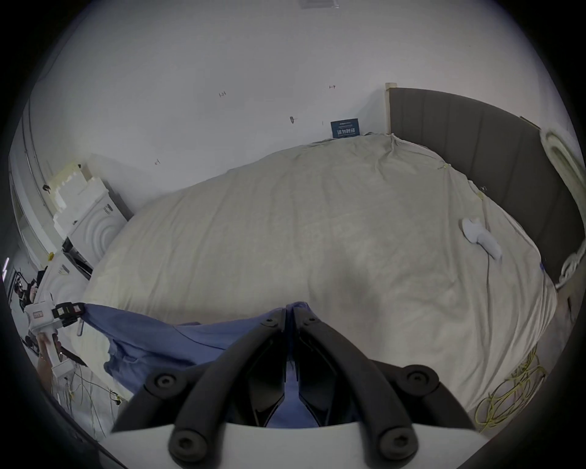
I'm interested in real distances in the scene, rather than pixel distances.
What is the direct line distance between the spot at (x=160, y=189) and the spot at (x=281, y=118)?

About 102.6 centimetres apart.

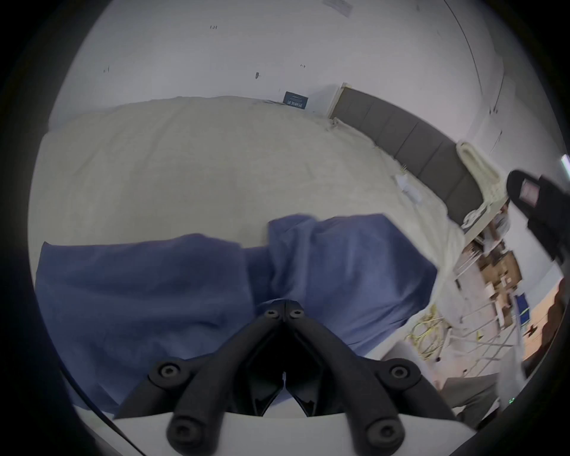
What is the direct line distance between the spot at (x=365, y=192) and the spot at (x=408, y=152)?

About 51.9 centimetres apart.

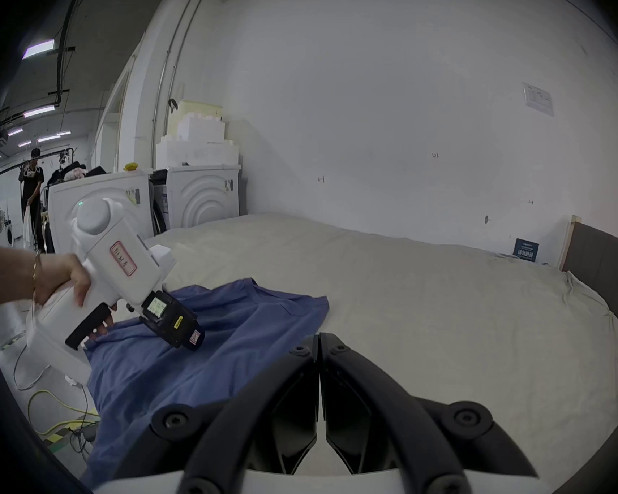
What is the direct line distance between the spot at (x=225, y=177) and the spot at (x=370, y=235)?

About 98.4 centimetres apart.

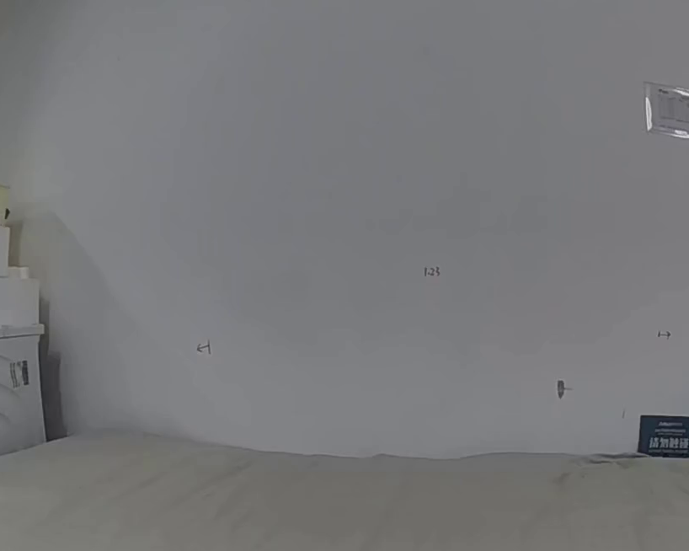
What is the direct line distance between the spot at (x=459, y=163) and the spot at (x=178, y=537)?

About 104.1 centimetres apart.

